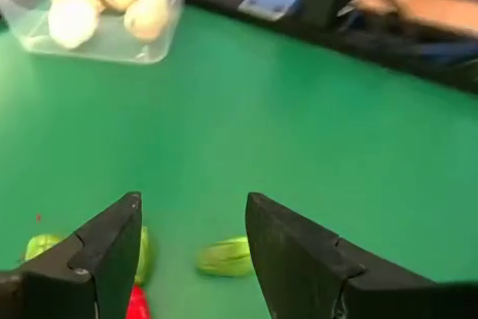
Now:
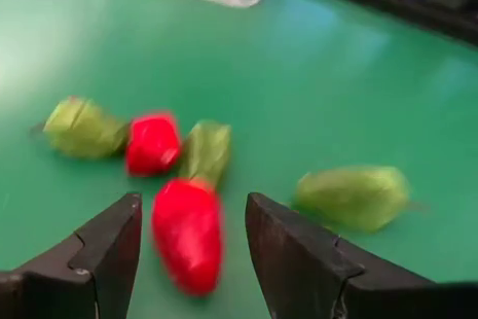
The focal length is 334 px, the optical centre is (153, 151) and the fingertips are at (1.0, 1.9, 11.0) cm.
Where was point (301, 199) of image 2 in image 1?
[200, 268]
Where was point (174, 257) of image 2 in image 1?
out of view
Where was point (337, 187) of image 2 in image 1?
[219, 258]
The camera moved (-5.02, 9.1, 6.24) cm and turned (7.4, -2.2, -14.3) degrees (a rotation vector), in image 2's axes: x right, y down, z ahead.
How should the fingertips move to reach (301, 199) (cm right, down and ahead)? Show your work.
Match in image 1: (200, 268)
Lens distortion: small
With the camera's turn undone = (200, 268) rotated by (-7.4, 2.2, 14.3) degrees = (178, 330)
Disparity in y = 330 - 199 = 131 px
Pixels from centre = 330 - 151 = 179 px
Depth = (focal length * move down - pixels from centre * move ahead) / disparity = (334 * 9.1 - 179 * 6.24) / 131 = (3039.4 - 1116.96) / 131 = 1922.44 / 131 = 14.7 cm
Right of the camera = (x - centre x) * depth / focal length = (301 - 153) * 14.7 / 334 = 6.5 cm
Down from the camera = (y - centre y) * depth / focal length = (199 - 151) * 14.7 / 334 = 2.1 cm
From the fingertips = (right, down, depth) - fingertips = (6.5, 2.1, 14.7) - (1.0, 1.9, 11.0) = (5.5, 0.2, 3.7) cm
Between the fingers? no
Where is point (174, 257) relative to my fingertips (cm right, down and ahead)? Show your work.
Match in image 1: out of view, so can't triangulate
Depth by eye ~ 11.6 cm
Right of the camera = (x - centre x) * depth / focal length = (174 - 153) * 11.6 / 334 = 0.7 cm
Down from the camera = (y - centre y) * depth / focal length = (257 - 151) * 11.6 / 334 = 3.7 cm
From the fingertips = (right, down, depth) - fingertips = (0.7, 3.7, 11.6) - (1.0, 1.9, 11.0) = (-0.3, 1.8, 0.6) cm
Between the fingers? no
